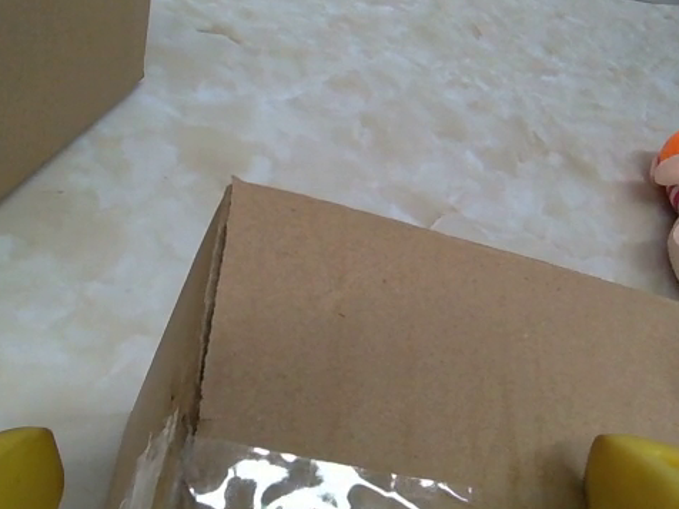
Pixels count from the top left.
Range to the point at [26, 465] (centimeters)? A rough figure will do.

Estimated at 8cm.

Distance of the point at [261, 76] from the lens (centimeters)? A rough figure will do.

The camera is 34cm from the point at [261, 76].

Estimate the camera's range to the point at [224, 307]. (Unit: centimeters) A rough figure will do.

I'd estimate 8cm.

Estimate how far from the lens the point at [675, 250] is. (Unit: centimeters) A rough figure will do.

The point at [675, 250] sits about 38cm away.

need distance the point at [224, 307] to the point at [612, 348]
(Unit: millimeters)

Around 77mm, point to point.

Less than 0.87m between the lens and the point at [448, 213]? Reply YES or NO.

YES

